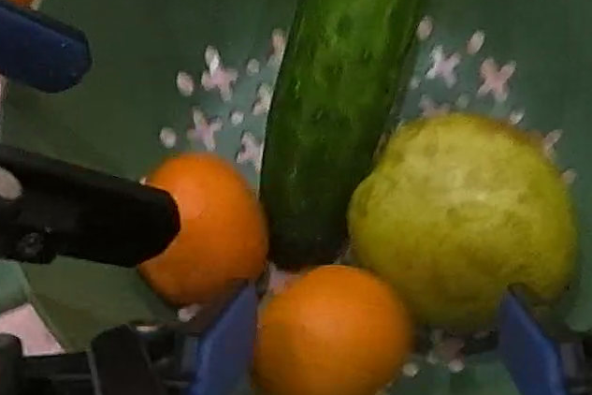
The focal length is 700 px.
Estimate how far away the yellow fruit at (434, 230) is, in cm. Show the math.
Physical size ~ 6.0 cm
Edges: (361, 262), (561, 177)
Size in pixels = sqrt((561 - 361)**2 + (262 - 177)**2) = 217 px
Distance from the camera = focal length * physical size / size in pixels = 700 * 6.0 / 217 = 19.4 cm
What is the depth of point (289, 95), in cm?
20.6
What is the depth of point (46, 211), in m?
0.11
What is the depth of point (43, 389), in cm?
8.7
